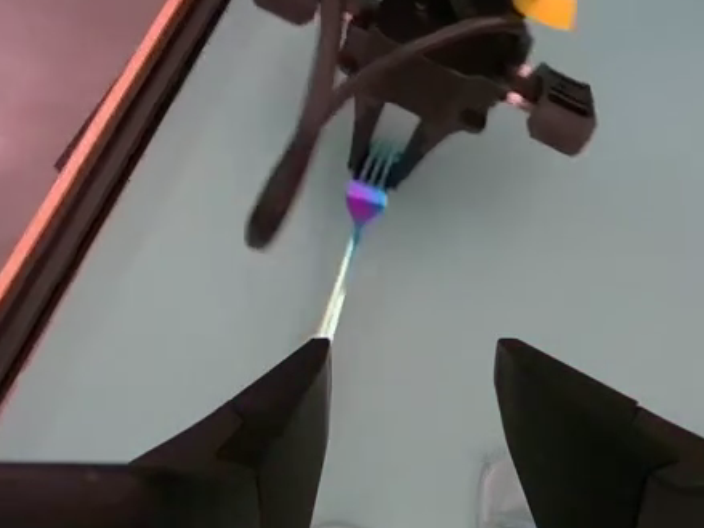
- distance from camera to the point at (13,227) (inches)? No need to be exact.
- Approx. 47 inches.
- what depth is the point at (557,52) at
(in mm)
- Approx. 378 millimetres.
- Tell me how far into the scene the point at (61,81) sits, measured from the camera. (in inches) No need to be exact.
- Approx. 50 inches.
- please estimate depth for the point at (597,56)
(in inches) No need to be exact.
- Approx. 15 inches.
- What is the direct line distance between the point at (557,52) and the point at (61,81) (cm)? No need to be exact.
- Approx. 128 centimetres.
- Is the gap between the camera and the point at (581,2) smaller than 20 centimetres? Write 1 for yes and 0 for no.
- 0
